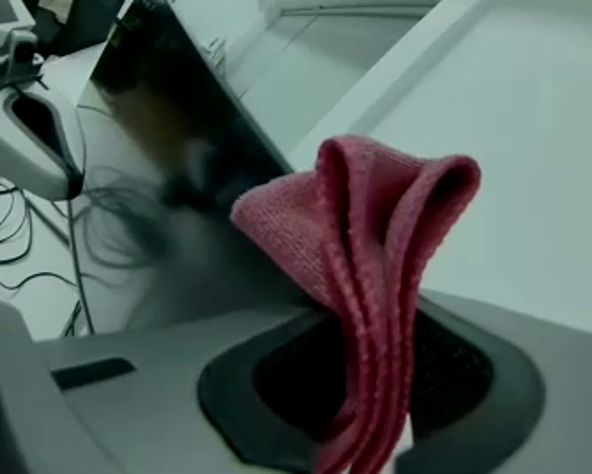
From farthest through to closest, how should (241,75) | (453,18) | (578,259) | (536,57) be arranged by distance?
(241,75), (453,18), (536,57), (578,259)

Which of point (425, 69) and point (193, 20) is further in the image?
point (193, 20)

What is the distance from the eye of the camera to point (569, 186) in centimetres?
14.2

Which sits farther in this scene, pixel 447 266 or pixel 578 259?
pixel 447 266

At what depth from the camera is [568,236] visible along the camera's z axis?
14.0cm

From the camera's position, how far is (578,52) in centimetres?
13.1

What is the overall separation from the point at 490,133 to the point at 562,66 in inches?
4.71

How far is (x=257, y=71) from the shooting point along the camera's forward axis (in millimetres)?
1995

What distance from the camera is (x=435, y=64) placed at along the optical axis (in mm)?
300

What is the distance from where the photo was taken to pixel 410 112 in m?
0.31

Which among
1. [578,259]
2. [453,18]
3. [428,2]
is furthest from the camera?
[428,2]

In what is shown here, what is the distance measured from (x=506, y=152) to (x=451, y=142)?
0.224 ft

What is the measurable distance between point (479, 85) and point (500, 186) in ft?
0.48

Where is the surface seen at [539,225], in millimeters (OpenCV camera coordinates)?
(192, 3, 160)

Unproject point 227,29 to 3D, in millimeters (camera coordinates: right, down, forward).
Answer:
(-1256, -3010, 3365)

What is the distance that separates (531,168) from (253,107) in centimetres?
167.8

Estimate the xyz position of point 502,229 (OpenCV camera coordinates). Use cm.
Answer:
(17.3, 0.3, 18.6)

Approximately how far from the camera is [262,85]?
1658 millimetres

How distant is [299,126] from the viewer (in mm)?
975

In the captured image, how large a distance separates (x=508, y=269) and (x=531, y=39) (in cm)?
29.0

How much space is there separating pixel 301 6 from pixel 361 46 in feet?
6.11

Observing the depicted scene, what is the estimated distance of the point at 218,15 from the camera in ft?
10.52

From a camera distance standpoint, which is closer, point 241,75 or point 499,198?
point 499,198
